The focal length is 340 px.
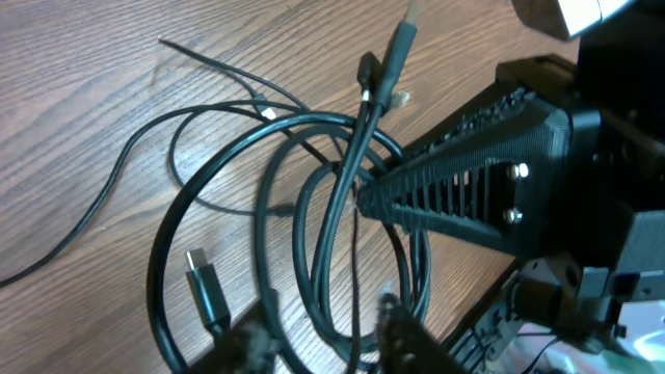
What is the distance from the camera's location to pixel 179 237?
1.091ft

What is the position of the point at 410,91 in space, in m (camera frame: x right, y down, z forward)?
(0.108, -0.134, 0.473)

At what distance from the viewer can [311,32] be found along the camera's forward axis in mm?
409

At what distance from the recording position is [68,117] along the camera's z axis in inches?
11.73

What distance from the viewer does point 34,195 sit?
0.285 meters

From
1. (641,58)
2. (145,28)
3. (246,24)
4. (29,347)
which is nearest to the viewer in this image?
(641,58)

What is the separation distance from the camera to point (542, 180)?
12.3cm

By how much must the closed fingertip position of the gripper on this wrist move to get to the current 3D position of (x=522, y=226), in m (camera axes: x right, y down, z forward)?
(0.076, -0.018, 0.039)

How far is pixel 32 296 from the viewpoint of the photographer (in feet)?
0.920

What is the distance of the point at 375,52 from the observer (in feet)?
1.474

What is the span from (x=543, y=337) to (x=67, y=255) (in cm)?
61.9

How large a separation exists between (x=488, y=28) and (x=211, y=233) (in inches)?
20.95

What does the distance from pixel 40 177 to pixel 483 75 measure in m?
0.581

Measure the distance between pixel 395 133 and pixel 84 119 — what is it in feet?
1.133

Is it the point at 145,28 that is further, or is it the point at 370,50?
the point at 370,50

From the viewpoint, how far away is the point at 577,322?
15.17 inches

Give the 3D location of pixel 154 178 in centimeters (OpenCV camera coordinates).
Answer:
(-17.4, -0.9, 32.6)

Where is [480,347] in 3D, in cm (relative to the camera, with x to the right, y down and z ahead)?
(21.2, 23.0, 48.2)

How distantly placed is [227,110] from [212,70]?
45 millimetres

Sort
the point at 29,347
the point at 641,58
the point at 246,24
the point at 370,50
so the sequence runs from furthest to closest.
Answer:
1. the point at 370,50
2. the point at 246,24
3. the point at 29,347
4. the point at 641,58

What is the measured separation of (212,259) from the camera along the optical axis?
345mm

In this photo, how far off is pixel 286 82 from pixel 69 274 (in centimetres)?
28.3

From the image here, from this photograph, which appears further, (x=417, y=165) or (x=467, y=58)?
(x=467, y=58)

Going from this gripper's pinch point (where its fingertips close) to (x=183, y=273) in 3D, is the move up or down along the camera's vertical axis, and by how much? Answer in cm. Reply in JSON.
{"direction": "down", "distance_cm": 5.1}

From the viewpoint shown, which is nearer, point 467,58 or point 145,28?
point 145,28

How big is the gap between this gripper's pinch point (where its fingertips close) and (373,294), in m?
0.352

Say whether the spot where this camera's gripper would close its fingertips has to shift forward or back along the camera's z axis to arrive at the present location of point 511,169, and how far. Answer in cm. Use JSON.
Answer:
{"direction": "forward", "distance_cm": 3.1}
